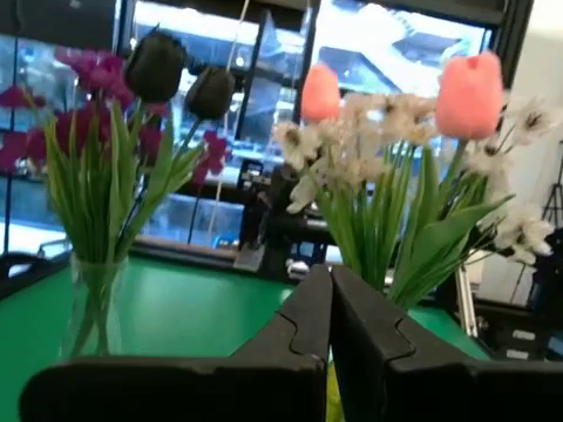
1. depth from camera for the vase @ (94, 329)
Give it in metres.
Approximately 0.33 m.
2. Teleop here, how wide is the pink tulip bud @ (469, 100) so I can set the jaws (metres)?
Approximately 0.04 m.
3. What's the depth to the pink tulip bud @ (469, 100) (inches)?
Approximately 9 in.
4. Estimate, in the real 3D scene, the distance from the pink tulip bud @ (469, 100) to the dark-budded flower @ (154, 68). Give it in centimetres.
Approximately 20 cm.
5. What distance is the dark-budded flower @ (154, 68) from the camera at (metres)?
Approximately 0.25 m.
